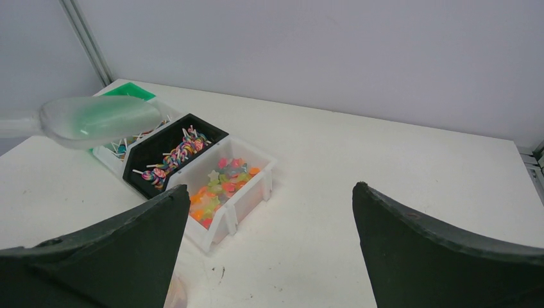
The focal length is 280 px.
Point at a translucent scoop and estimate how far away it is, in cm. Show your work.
Position in the image: (84, 122)
Opposite edges: (79, 97), (81, 149)
Size in the image = sqrt((81 - 79)^2 + (149 - 97)^2) = 52 px
True size: about 5.8 cm
Distance = focal length * true size / size in the image = 280 * 5.8 / 52 = 31.2 cm
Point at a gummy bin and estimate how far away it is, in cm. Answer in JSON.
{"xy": [231, 147], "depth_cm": 53.4}
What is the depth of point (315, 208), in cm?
49.6
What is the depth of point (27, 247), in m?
0.460
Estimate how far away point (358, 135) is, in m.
0.639
